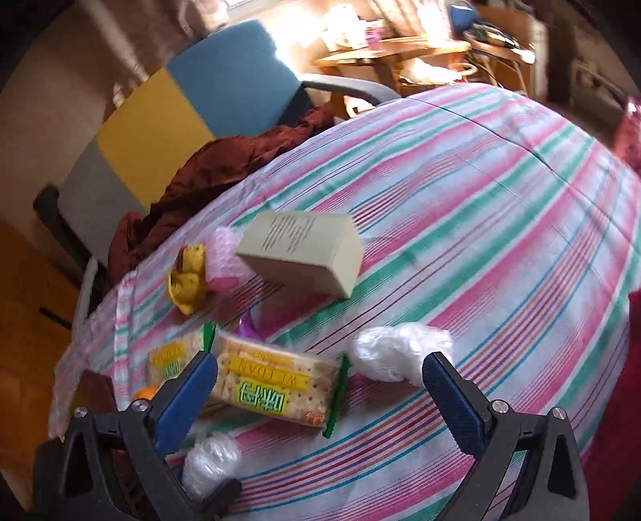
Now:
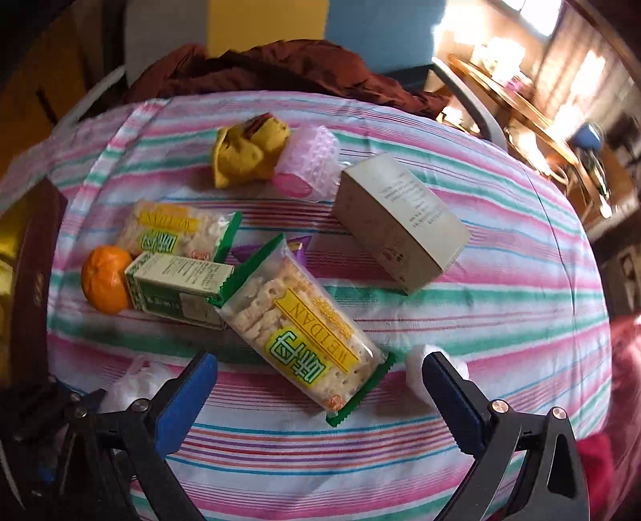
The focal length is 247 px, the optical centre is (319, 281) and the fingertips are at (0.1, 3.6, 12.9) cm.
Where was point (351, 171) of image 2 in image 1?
[239, 249]
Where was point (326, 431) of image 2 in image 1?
[332, 444]
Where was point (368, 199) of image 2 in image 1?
[258, 260]
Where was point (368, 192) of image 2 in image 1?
[254, 255]
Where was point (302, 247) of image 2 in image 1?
[243, 321]
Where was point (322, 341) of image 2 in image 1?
[271, 377]
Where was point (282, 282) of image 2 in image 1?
[227, 353]
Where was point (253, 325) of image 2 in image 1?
[223, 390]
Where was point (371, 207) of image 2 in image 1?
[264, 262]
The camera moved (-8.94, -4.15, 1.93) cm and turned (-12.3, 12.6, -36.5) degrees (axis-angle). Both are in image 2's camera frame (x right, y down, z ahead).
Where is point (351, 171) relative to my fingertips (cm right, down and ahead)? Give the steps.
Same point in image 1: (239, 249)
Lens distortion: small
With the camera's turn undone = (239, 249) rotated by (12.3, -12.6, 36.5) degrees = (229, 122)
Disparity in x = 229 - 351 = -122 px
Pixels from centre = 229 - 319 = -90 px
Depth = (focal length * move right - pixels from centre * move ahead) / disparity = (247 * (-8.94) - (-90) * 1.93) / (-122) = (-2208.18 - (-173.7)) / (-122) = -2034.48 / (-122) = 16.7 cm
Right of the camera ≈ 2.3 cm
Down from the camera ≈ -8.0 cm
From the fingertips = (right, down, depth) - fingertips = (2.3, -8.0, 16.7) - (0.1, 3.6, 12.9) = (2.2, -11.6, 3.8) cm
Would the fingertips close on that exact spot? no
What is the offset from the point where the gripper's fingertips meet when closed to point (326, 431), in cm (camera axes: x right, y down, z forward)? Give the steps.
Same point in image 1: (332, 444)
Lens distortion: too large to triangulate
Estimated depth ≈ 14.2 cm
Right of the camera ≈ 0.5 cm
Down from the camera ≈ 10.0 cm
From the fingertips = (right, down, depth) - fingertips = (0.5, 10.0, 14.2) - (0.1, 3.6, 12.9) = (0.4, 6.4, 1.3) cm
Would the fingertips close on that exact spot? no
